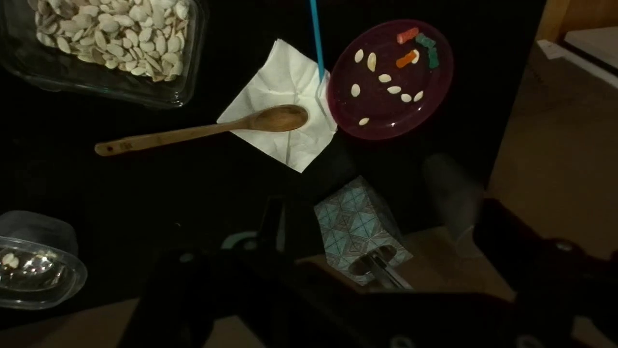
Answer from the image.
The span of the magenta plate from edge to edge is 18.7cm.
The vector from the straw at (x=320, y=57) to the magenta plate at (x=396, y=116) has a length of 16.6cm.
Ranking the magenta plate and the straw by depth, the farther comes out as the magenta plate.
